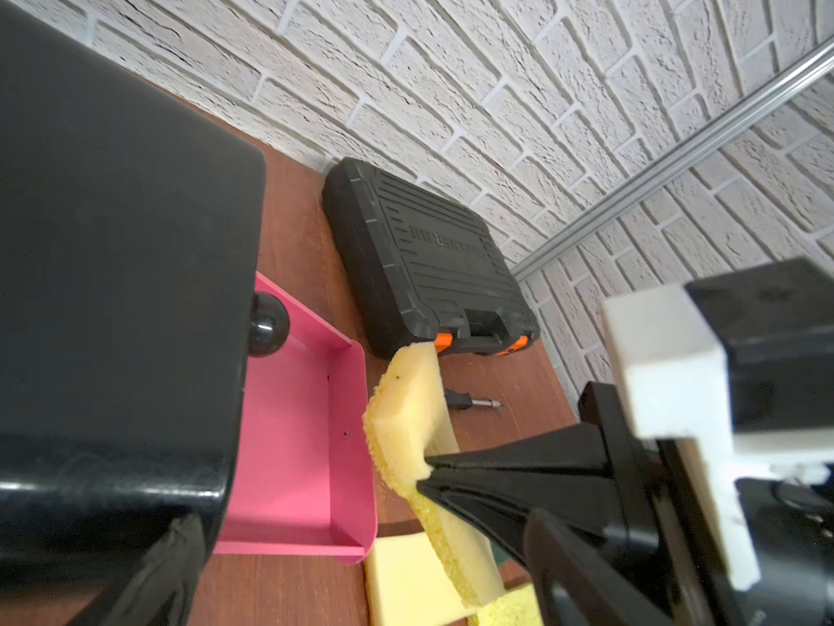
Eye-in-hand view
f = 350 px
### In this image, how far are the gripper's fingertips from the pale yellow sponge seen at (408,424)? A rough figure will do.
Around 0.08 m, I'd say.

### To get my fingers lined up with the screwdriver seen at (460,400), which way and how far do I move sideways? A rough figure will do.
About 0.12 m to the right.

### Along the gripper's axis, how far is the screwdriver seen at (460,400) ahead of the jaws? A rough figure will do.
It's 0.31 m.

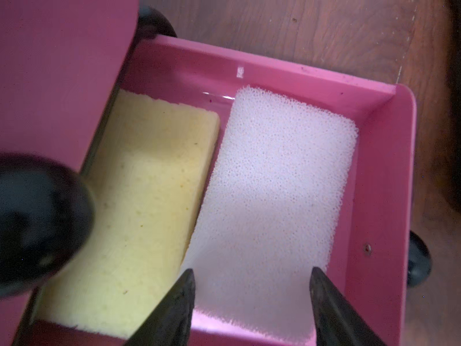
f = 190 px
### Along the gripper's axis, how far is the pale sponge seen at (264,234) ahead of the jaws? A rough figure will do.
It's 0.02 m.

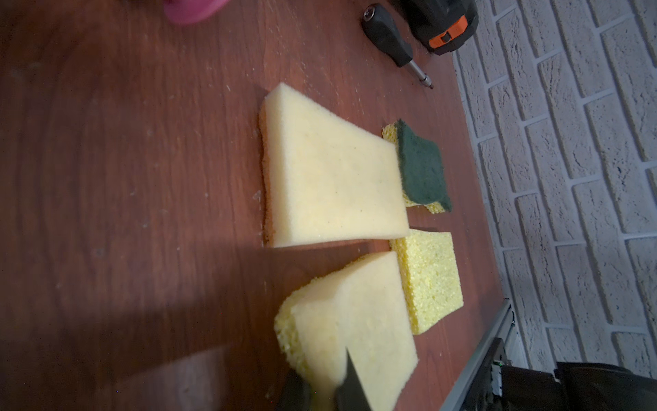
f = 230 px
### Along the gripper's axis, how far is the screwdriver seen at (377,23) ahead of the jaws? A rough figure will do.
It's 0.22 m.

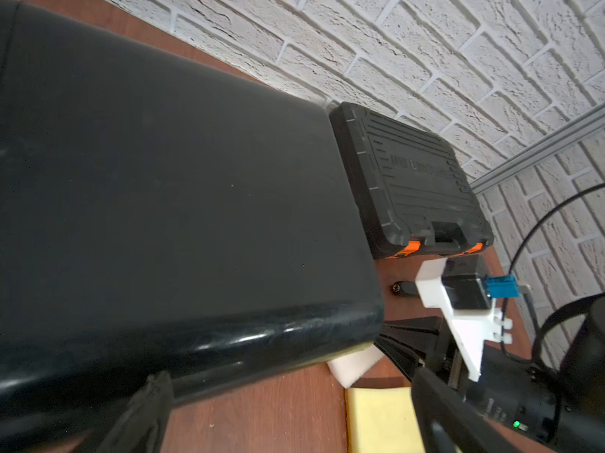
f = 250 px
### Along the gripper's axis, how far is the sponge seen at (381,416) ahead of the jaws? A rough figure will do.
It's 0.12 m.

